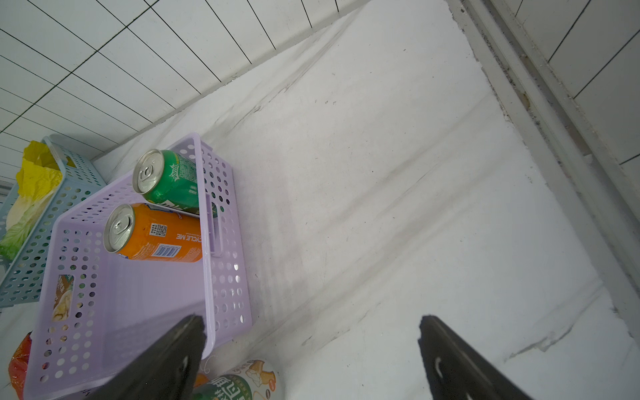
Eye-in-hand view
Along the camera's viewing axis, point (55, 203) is 43.3cm out.
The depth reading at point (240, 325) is 26.6cm.
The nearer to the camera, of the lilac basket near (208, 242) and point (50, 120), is the lilac basket near (208, 242).
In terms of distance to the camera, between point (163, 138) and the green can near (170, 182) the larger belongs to point (163, 138).
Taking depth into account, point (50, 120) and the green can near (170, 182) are 49.6cm apart.
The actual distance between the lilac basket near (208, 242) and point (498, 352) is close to 29.7cm.
